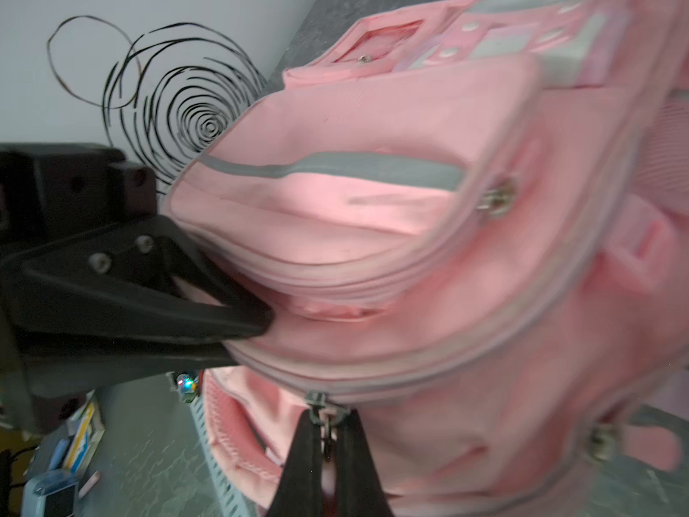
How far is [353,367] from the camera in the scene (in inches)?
3.41

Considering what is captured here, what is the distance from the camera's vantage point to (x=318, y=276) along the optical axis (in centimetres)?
9.7

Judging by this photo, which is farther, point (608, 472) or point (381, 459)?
point (608, 472)

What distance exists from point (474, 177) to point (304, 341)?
0.071m

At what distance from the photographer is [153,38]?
45.8cm

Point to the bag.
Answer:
(504, 313)

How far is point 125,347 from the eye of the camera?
0.318 feet

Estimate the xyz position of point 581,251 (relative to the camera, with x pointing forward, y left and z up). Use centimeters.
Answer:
(8.4, -6.5, 0.2)

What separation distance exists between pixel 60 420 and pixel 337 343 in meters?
0.110

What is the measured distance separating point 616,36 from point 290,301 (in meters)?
0.171

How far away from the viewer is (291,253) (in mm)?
106

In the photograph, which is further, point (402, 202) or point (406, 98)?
point (406, 98)

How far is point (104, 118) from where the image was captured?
47.1cm

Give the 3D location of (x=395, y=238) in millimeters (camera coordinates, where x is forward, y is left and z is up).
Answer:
(90, -15, 6)

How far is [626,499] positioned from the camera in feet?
0.617

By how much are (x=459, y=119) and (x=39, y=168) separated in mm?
143

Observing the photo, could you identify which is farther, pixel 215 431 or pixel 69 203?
pixel 215 431

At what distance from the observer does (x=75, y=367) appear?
9.2cm
